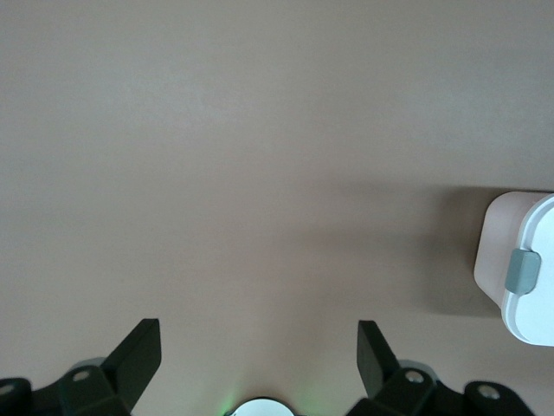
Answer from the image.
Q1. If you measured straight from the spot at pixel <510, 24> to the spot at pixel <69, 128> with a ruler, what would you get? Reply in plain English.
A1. The spot at pixel <510, 24> and the spot at pixel <69, 128> are 76.5 cm apart.

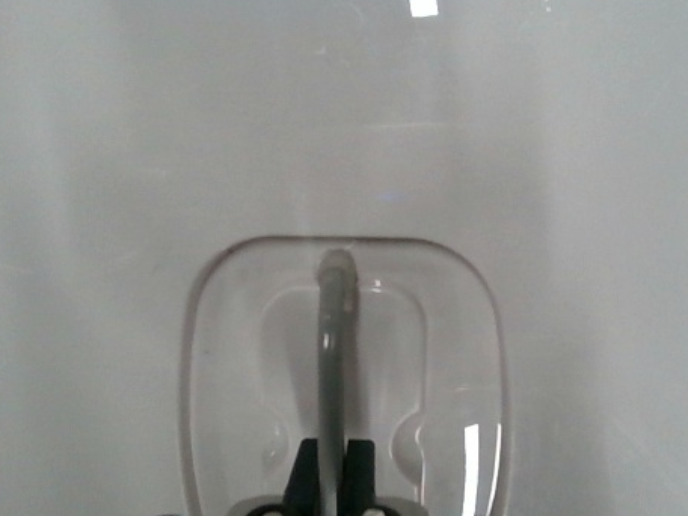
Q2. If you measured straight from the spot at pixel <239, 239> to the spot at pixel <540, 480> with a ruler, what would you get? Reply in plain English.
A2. The spot at pixel <239, 239> and the spot at pixel <540, 480> are 11.3 cm apart.

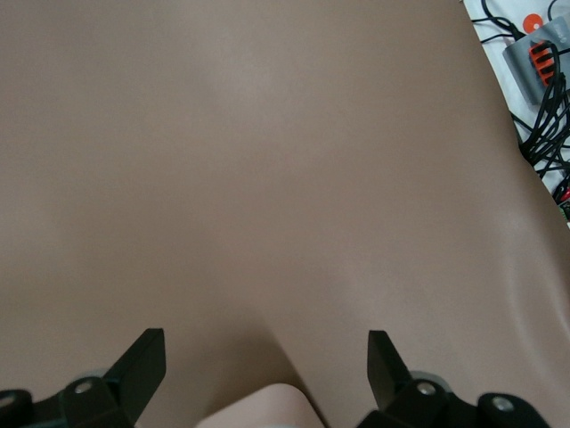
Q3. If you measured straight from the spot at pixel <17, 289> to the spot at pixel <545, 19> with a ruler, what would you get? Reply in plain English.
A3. The spot at pixel <17, 289> and the spot at pixel <545, 19> are 85.9 cm apart.

